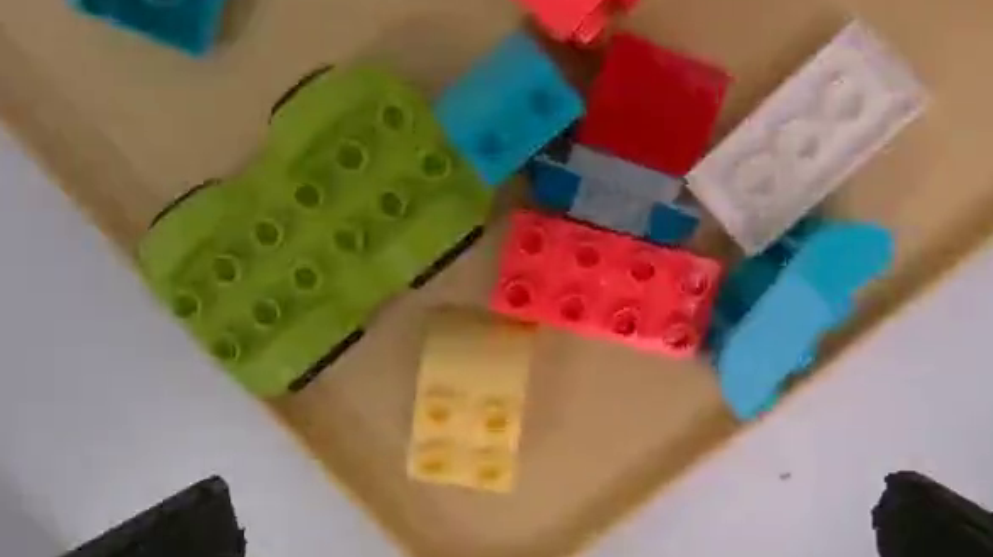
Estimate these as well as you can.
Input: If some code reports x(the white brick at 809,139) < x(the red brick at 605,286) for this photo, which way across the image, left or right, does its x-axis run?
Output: Left.
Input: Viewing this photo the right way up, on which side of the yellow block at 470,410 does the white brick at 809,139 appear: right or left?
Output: Right.
